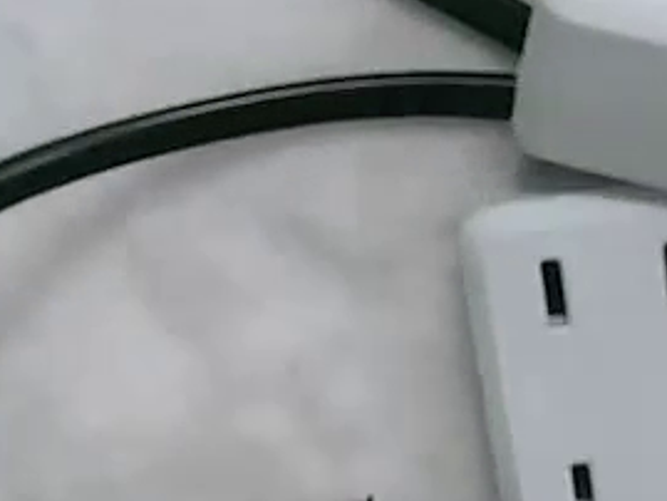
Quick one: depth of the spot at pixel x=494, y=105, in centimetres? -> 11.1
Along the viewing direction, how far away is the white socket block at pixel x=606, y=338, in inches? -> 4.1
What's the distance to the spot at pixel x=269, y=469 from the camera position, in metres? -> 0.131
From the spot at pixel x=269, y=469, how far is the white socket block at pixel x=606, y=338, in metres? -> 0.046
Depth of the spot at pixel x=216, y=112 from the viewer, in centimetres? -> 11.2
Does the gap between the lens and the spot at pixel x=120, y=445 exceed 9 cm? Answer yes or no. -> Yes.
